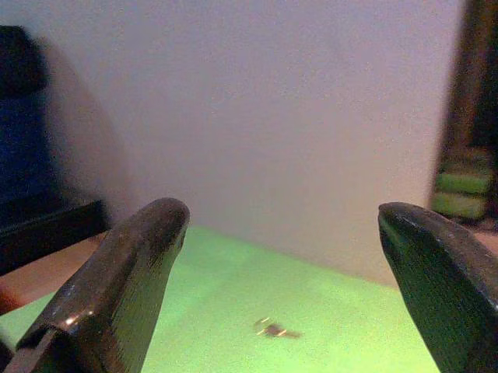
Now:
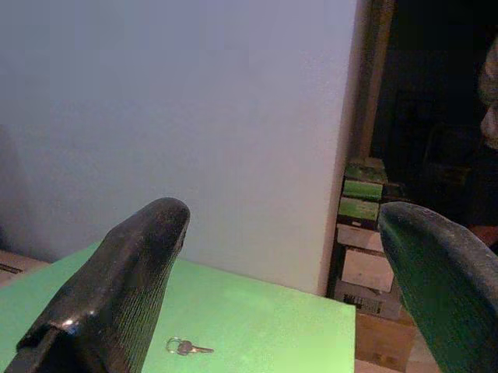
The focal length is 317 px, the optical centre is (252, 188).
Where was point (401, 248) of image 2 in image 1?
on the gripper
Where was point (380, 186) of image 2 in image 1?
[483, 179]
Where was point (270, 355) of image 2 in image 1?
[357, 347]
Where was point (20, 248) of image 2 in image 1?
hidden
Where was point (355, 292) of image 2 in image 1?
hidden
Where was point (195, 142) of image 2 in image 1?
[279, 135]
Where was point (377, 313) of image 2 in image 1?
hidden
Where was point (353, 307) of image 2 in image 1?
hidden
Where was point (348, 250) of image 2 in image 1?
hidden
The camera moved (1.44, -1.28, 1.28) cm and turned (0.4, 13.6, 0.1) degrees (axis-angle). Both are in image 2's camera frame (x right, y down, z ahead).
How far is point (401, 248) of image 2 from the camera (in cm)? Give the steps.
Match in image 1: it moves with the camera, so can't triangulate
Depth by eye ≈ 8.9 cm
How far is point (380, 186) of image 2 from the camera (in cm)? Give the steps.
Match in image 1: (483, 179)
Lens distortion: small
With the camera's turn undone = (483, 179) rotated by (-0.4, -13.6, -0.1) degrees = (383, 182)
Shift in y = 182 - 186 = -4 px, too small to triangulate
Depth by eye ≈ 102.2 cm
